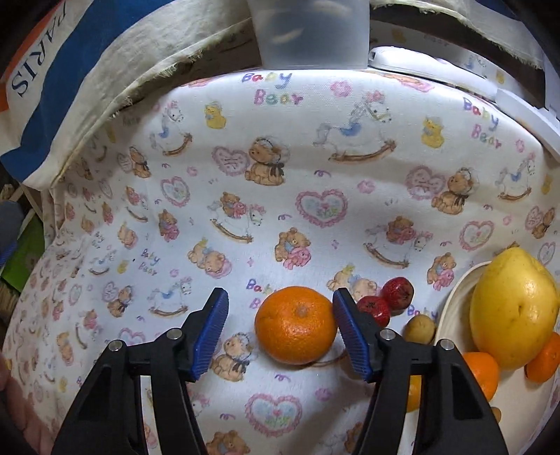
> For this image, determine the depth of point (x=335, y=410).
about 4.0 in
> For this image, determine the depth of point (x=185, y=246).
about 7.9 in
> For this image, determine the depth of point (x=167, y=149).
about 5.7 in
> For this image, determine the depth of point (x=328, y=178).
about 5.2 in
> For this image, determine the depth of point (x=331, y=59).
about 3.6 in
> For this image, determine the depth of point (x=258, y=397).
about 4.4 in
> How far does point (x=258, y=397) sit from point (x=121, y=201)?
about 9.9 in
